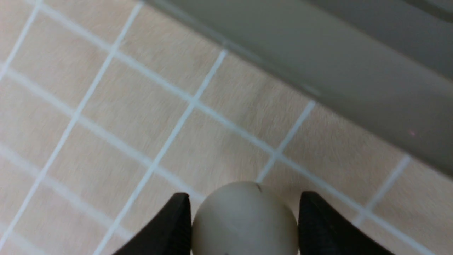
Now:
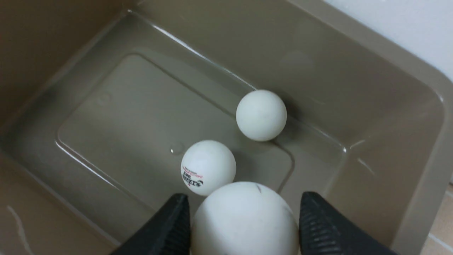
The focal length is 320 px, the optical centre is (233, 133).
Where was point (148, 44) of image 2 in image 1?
out of view
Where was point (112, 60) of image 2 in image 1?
out of view
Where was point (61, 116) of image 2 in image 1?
out of view
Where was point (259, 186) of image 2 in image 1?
moved
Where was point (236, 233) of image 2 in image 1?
moved
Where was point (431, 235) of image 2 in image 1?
out of view
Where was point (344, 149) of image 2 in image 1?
out of view
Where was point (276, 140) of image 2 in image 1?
out of view
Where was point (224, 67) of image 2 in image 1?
out of view
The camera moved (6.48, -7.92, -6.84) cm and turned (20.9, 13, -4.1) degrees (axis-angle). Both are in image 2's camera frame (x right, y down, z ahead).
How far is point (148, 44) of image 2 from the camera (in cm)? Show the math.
Match in image 1: out of view, so can't triangulate
Estimated depth ≈ 28.1 cm
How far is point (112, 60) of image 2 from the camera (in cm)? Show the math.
Match in image 1: out of view, so can't triangulate
Estimated depth ≈ 27.3 cm
